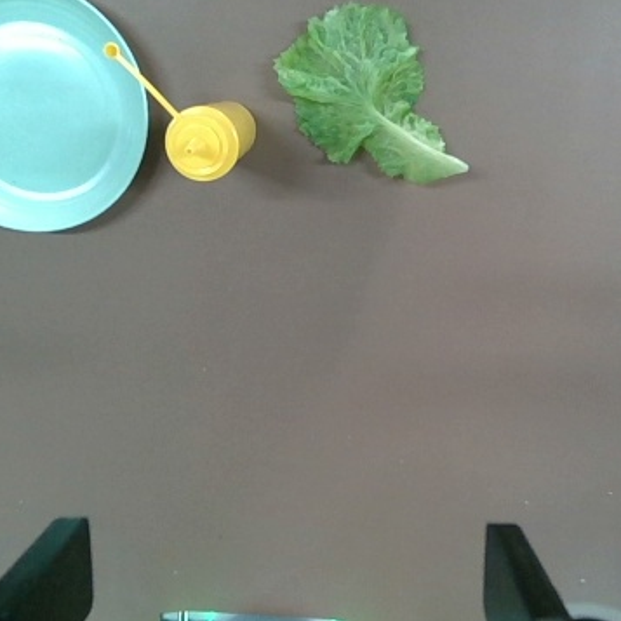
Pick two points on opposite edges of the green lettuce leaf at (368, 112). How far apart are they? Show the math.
Real span: about 14.1 cm
Endpoints: (327, 13), (395, 177)
Span in the image = sqrt((395 - 327)^2 + (177 - 13)^2) = 178 px
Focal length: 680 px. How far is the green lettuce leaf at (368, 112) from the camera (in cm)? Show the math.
Distance = focal length * real span / span in the image = 680 * 14.1 / 178 = 53.9 cm
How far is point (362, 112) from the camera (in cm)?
54.4
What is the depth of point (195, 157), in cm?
42.6
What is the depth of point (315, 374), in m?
0.634
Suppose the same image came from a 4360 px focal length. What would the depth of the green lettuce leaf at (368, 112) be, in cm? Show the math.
Distance = focal length * real span / span in the image = 4360 * 14.1 / 178 = 345.4 cm
